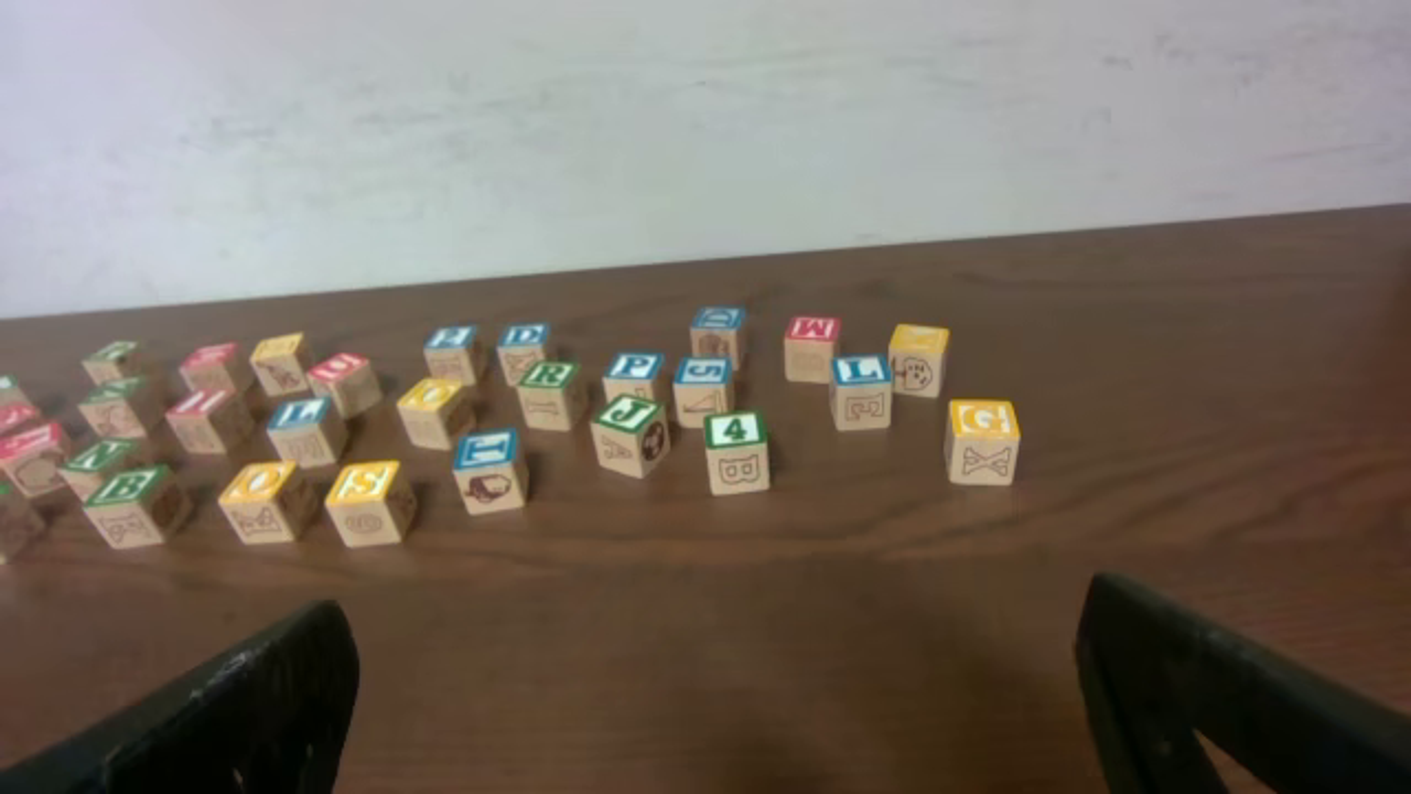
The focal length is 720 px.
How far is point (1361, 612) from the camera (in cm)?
27.0
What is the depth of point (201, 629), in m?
0.33
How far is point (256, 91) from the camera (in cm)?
55.7
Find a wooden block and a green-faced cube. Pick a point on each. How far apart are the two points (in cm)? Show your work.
Wooden block: pixel (982, 428), depth: about 34.1 cm
Green-faced cube: pixel (139, 506), depth: about 36.3 cm
Offset across the image: about 42.4 cm
Depth offset = 36.3 - 34.1 = 2.2 cm
Straight-line distance = sqrt(offset across the image^2 + depth offset^2) = sqrt(42.4^2 + 2.2^2) = 42.5 cm
